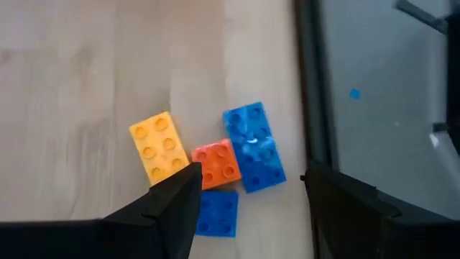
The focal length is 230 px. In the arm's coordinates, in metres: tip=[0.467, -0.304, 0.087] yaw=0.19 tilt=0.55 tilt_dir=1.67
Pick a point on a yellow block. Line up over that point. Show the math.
Yellow block: pixel (159, 147)
Where the gripper would land: (240, 172)
Error right in the picture: about -0.058 m
Error up in the picture: about 0.017 m
Picture right, in the arm's axes = (cos(yaw), sin(yaw)) = (cos(0.19), sin(0.19)) = (0.982, 0.189)
Picture up, in the arm's axes = (-sin(yaw), cos(yaw)) = (-0.189, 0.982)
Move = error right * picture right + error up * picture up = -0.058 * (0.982, 0.189) + 0.017 * (-0.189, 0.982) = (-0.060, 0.006) m
Target = tip + move = (0.467, -0.304) + (-0.060, 0.006) = (0.407, -0.298) m
Distance to move = sqrt((-0.060)^2 + 0.006^2) = 0.060 m
Lined up before the move (within 0.02 m)? 0.060 >= 0.02, so no
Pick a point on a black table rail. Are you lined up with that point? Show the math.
Black table rail: pixel (309, 85)
Where the gripper would land: (240, 172)
Error right in the picture: about 0.057 m
Error up in the picture: about 0.069 m
Picture right, in the arm's axes = (cos(yaw), sin(yaw)) = (cos(0.19), sin(0.19)) = (0.982, 0.189)
Picture up, in the arm's axes = (-sin(yaw), cos(yaw)) = (-0.189, 0.982)
Move = error right * picture right + error up * picture up = 0.057 * (0.982, 0.189) + 0.069 * (-0.189, 0.982) = (0.043, 0.079) m
Target = tip + move = (0.467, -0.304) + (0.043, 0.079) = (0.510, -0.225) m
Distance to move = sqrt(0.043^2 + 0.079^2) = 0.090 m
Lined up (within 0.02 m)? 0.090 >= 0.02, so no
